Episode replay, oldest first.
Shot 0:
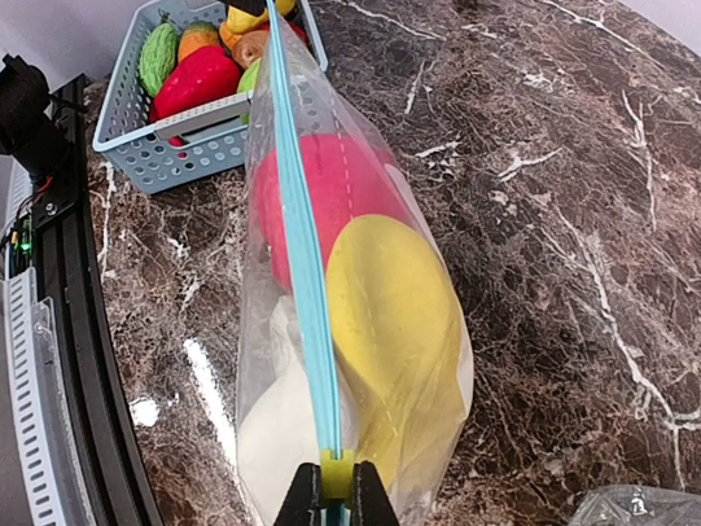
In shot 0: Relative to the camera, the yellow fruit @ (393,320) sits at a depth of 0.14 m.
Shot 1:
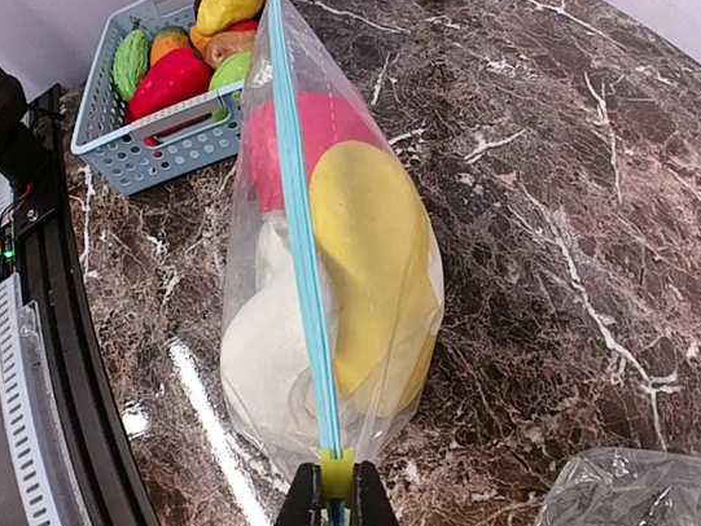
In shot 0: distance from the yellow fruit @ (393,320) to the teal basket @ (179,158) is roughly 0.29 m
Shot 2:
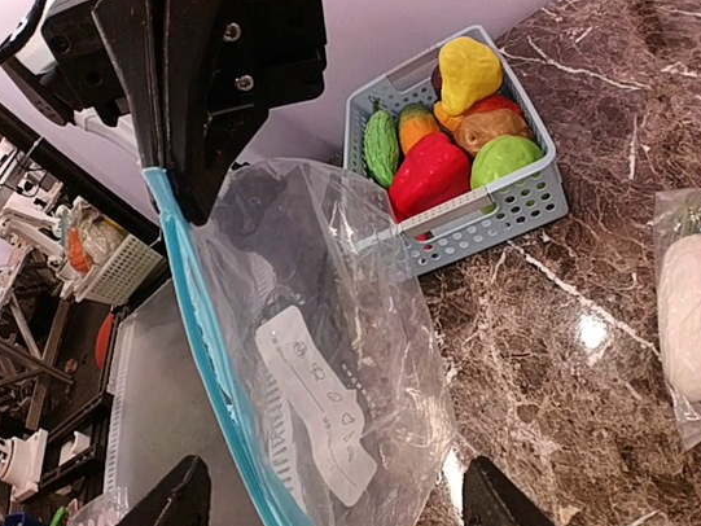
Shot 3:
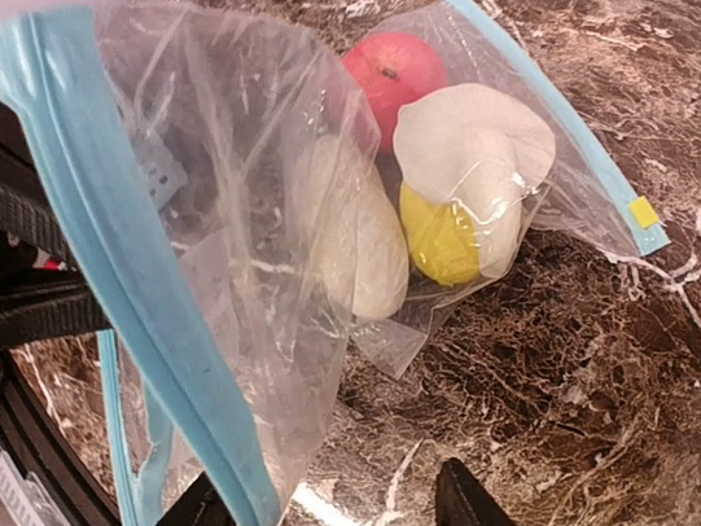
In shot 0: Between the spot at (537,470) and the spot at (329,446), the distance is 0.20 m.
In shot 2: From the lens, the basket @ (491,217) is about 0.37 m away.
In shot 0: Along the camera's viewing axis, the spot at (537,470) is 0.23 m out.
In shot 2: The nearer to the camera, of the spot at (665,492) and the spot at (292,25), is the spot at (292,25).
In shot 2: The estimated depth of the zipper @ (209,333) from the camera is 0.10 m.
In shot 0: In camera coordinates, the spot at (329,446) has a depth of 0.09 m.
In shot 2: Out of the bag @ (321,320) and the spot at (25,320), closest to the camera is the bag @ (321,320).
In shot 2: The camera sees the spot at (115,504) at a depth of 0.47 m.
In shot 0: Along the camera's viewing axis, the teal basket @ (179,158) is 0.36 m out.
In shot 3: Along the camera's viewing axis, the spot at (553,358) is 0.23 m out.
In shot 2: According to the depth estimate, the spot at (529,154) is 0.35 m from the camera.
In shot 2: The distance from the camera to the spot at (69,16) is 0.11 m.
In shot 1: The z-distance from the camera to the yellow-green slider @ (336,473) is 0.09 m.
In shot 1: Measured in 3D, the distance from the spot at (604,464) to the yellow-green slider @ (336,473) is 0.23 m.
